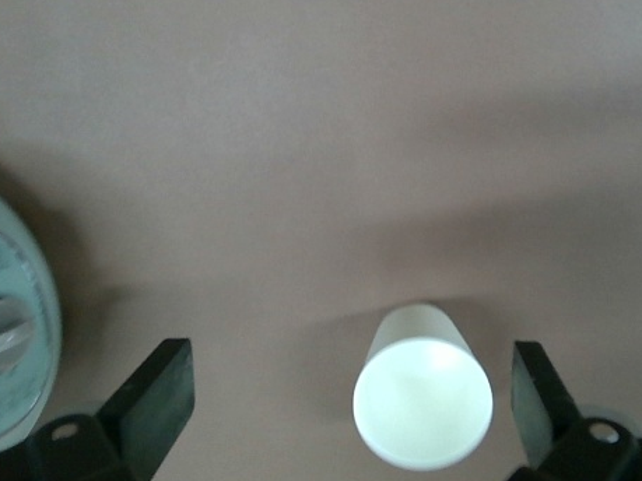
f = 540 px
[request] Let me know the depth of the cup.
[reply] approx. 300 millimetres
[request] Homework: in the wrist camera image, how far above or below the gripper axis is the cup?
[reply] 82 millimetres down
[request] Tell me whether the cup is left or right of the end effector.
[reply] right
